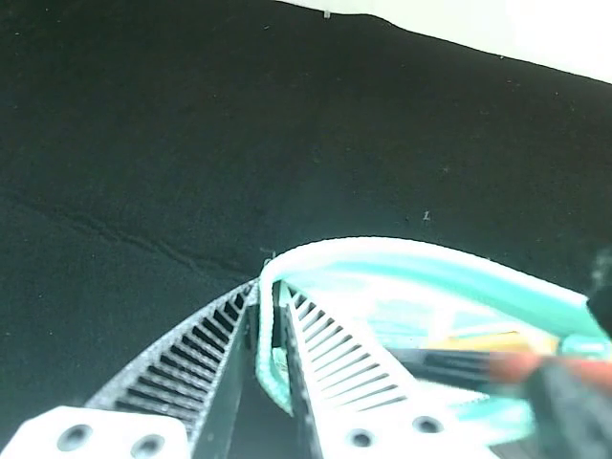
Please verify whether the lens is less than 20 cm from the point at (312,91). No
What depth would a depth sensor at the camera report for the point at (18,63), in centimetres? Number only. 34.3
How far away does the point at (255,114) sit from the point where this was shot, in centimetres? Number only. 32.7
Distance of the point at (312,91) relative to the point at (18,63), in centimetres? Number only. 23.5
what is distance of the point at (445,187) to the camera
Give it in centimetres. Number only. 30.5
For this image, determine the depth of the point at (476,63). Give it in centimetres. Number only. 33.5
